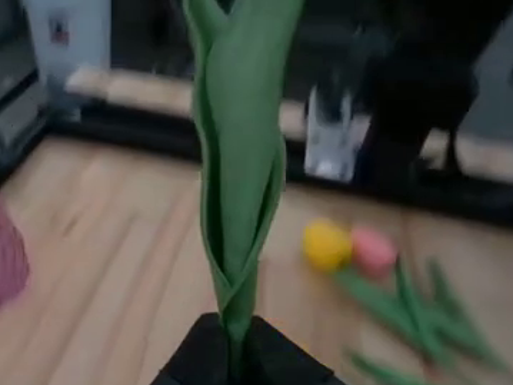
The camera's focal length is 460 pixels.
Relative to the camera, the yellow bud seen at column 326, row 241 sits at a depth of 0.38 meters.
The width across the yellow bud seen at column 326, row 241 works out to 0.04 meters.
